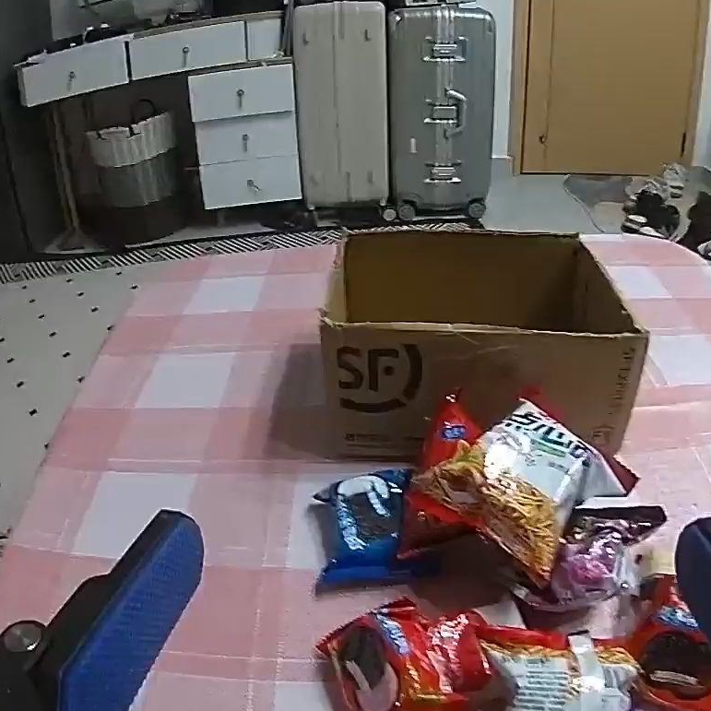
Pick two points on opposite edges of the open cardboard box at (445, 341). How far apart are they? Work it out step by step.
True span ≈ 19.9 cm
Edge pixels: (320, 343), (648, 339)
Span in the image = √((648 − 320)² + (343 − 339)²) = 328 px
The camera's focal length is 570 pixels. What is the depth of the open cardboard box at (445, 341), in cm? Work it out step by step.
Distance = focal length × true span / span in the image = 570 × 19.9 / 328 = 34.6 cm
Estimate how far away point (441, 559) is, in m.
0.314
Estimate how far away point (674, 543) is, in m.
0.325
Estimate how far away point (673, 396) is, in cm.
44.7
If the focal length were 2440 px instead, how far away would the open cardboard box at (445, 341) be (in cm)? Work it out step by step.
Distance = focal length × true span / span in the image = 2440 × 19.9 / 328 = 148.0 cm
